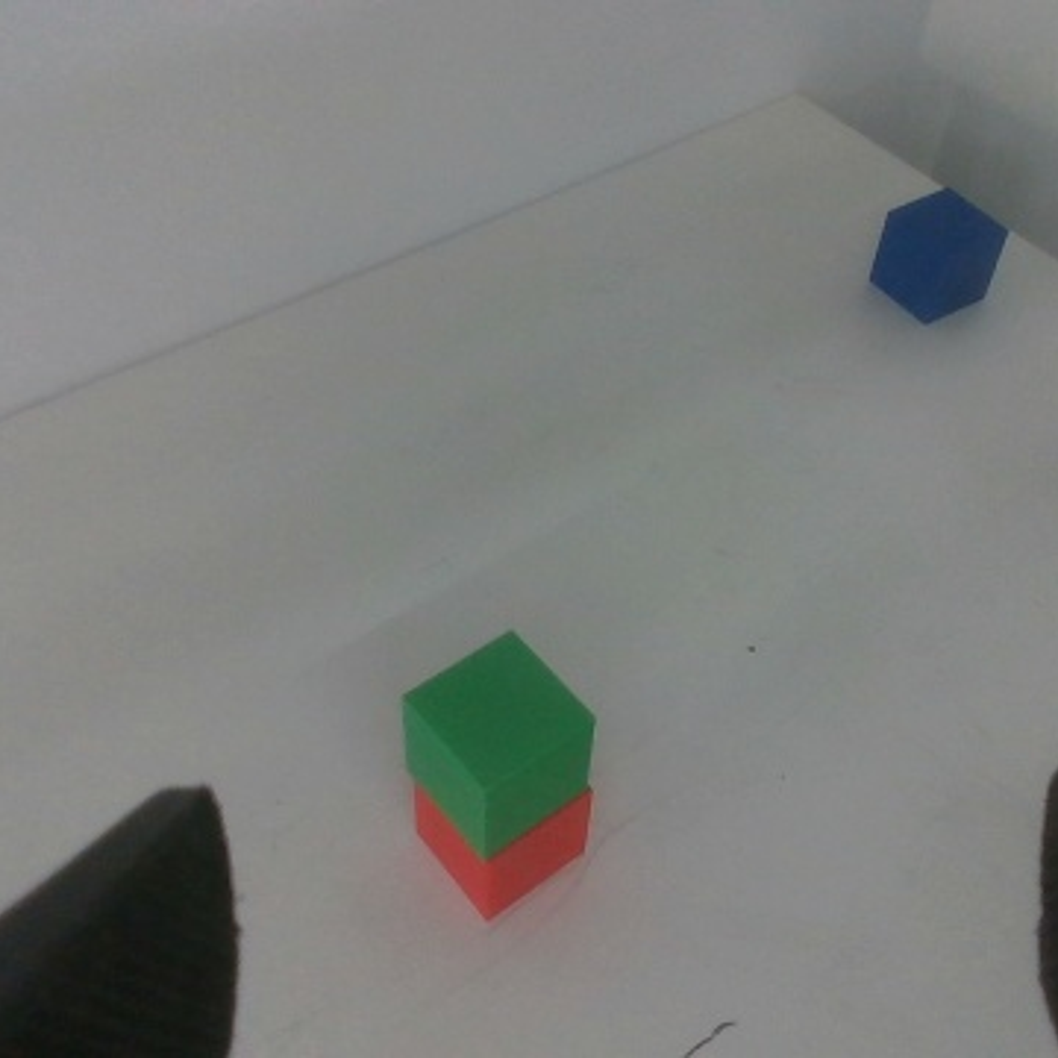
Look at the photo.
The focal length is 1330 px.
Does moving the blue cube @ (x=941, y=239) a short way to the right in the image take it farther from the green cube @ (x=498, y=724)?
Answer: yes
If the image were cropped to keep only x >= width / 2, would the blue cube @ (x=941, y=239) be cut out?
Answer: no
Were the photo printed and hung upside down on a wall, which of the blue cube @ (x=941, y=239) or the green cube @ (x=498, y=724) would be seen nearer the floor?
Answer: the blue cube
